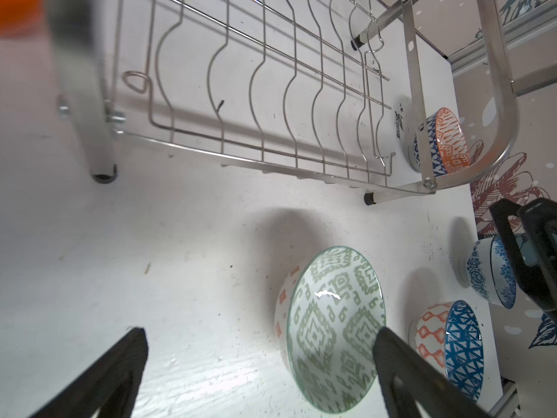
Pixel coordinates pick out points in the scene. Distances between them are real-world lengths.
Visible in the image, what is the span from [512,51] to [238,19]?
70.3cm

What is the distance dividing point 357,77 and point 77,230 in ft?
1.247

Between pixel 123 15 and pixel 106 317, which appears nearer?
pixel 106 317

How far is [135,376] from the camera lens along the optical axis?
84 millimetres

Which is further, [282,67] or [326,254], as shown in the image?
[282,67]

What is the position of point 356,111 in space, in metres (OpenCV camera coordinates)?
(0.109, -0.130, 0.343)

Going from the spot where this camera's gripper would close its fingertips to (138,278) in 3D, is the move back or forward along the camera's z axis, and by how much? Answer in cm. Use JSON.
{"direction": "forward", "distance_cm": 6.8}

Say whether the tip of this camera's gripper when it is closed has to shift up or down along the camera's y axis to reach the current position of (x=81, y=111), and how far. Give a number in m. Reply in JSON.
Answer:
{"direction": "up", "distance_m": 0.083}

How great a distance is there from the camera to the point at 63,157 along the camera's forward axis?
14.4 centimetres

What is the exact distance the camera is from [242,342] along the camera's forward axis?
0.206 metres

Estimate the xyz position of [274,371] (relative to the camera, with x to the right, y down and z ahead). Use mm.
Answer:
(-4, 141, 223)

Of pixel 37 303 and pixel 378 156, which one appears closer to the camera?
pixel 37 303

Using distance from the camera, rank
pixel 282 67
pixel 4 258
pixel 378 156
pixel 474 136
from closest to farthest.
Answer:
pixel 4 258 < pixel 282 67 < pixel 378 156 < pixel 474 136

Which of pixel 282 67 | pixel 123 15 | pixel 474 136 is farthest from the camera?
pixel 474 136

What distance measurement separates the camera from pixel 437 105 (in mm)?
541

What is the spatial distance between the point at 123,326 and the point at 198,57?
0.212 meters

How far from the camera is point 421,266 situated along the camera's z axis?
40.4 centimetres

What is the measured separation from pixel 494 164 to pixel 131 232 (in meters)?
0.320

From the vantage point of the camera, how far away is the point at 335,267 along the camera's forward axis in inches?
9.68

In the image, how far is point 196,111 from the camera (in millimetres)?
200

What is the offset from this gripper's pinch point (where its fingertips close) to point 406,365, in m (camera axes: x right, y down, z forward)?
(0.049, -0.003, -0.015)

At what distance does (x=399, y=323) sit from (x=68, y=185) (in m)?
0.402

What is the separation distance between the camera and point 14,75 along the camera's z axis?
133 mm

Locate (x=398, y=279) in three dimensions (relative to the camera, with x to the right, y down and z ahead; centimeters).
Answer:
(17.3, 9.6, 36.0)

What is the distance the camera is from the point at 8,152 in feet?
0.421

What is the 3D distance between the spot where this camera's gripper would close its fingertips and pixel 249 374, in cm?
14.2

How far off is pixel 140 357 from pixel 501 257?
62.5 centimetres
